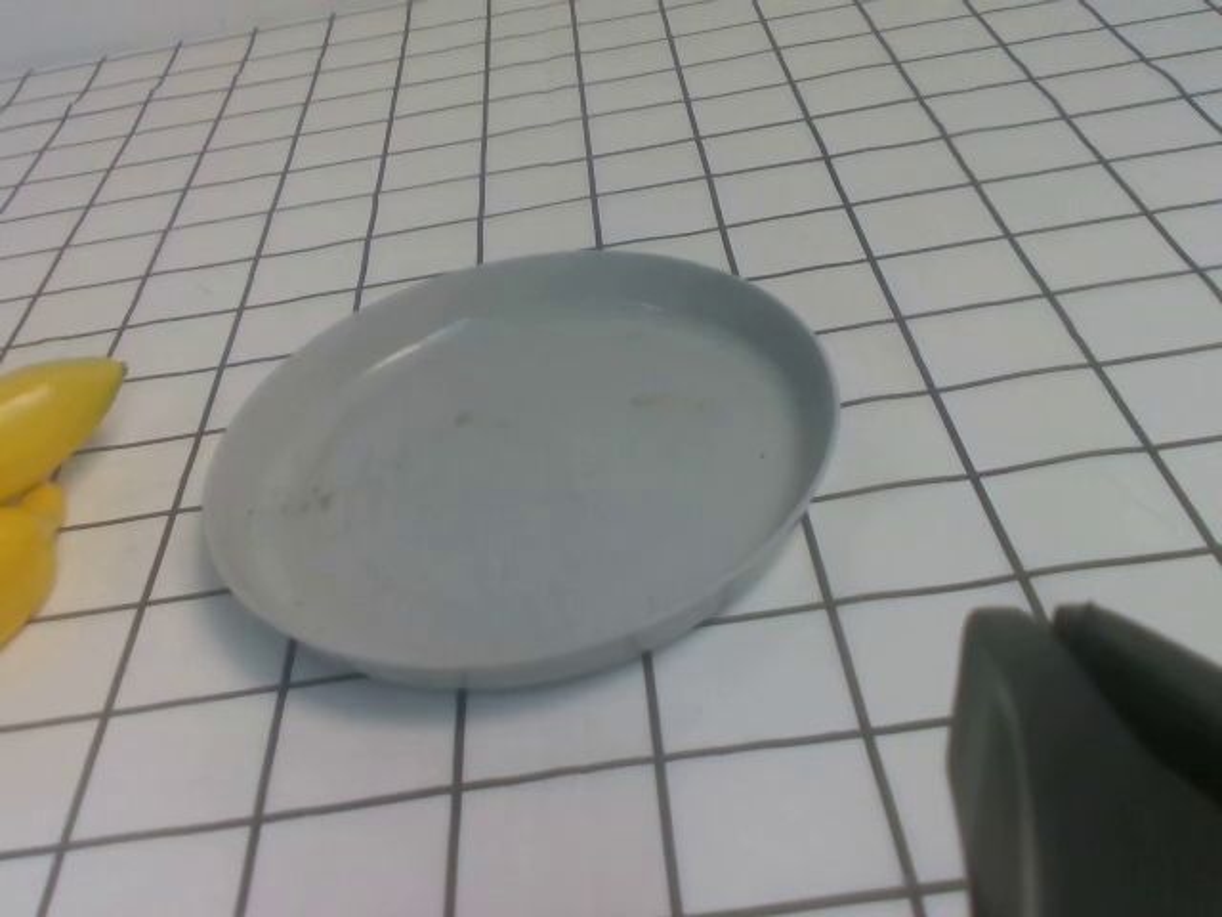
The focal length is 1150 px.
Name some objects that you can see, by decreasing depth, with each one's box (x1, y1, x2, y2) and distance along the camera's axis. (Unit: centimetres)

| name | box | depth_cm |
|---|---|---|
| yellow toy fruit | [0, 357, 126, 502] | 36.6 |
| gray plate | [204, 252, 838, 688] | 35.7 |

